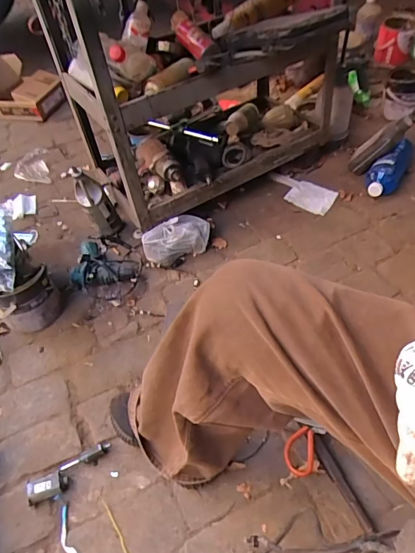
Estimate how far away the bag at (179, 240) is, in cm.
117.4
